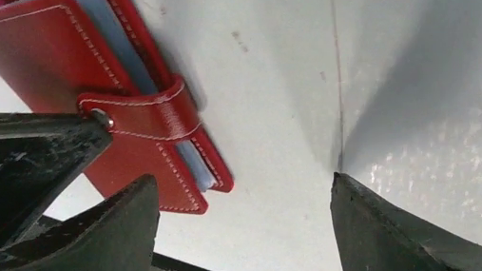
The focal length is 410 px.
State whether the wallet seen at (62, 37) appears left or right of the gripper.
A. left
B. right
A. left
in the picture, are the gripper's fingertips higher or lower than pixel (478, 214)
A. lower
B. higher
B. higher
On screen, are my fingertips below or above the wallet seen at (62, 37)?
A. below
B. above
A. below
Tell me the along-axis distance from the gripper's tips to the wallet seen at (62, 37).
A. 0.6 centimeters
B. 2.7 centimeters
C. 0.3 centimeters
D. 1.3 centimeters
B. 2.7 centimeters
